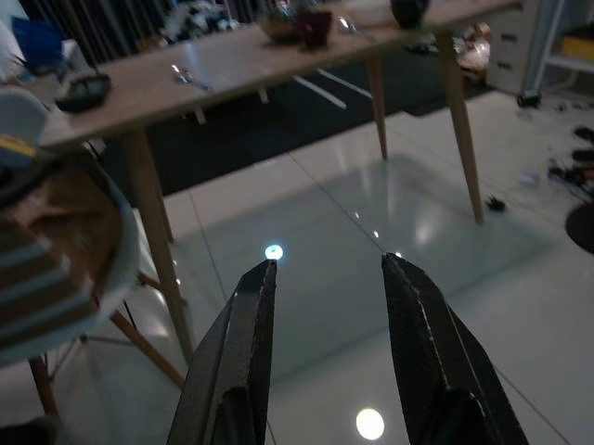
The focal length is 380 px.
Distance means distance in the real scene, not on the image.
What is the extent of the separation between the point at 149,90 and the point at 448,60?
77.9 centimetres

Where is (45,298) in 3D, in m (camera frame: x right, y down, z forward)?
(-0.445, 0.129, 0.663)

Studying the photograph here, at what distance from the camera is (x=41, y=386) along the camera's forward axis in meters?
0.878

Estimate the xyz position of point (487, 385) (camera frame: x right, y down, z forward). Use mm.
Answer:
(33, 28, 67)

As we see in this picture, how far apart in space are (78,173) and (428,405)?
0.957 meters

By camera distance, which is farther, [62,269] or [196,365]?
[62,269]

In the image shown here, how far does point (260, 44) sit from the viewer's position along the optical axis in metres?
1.031

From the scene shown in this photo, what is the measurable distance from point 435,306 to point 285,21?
0.983 metres

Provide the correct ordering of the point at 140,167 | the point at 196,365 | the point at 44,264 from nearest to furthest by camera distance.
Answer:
the point at 196,365
the point at 44,264
the point at 140,167

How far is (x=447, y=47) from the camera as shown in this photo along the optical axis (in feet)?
3.345

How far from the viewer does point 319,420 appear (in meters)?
0.889

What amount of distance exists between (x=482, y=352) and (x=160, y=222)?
0.927 metres

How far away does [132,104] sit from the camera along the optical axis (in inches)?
30.97

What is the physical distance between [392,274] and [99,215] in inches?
34.64

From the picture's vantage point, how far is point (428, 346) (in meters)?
0.076

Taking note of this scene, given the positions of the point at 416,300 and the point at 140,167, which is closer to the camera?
the point at 416,300

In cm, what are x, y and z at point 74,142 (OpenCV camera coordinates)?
(-41.3, -15.0, 69.5)

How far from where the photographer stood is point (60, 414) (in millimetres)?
1018

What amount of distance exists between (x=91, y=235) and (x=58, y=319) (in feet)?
0.580

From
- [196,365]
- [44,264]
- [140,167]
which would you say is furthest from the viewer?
[140,167]

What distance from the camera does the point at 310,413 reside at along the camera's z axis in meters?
0.905

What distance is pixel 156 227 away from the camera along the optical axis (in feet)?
3.002

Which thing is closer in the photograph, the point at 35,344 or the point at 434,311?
the point at 434,311
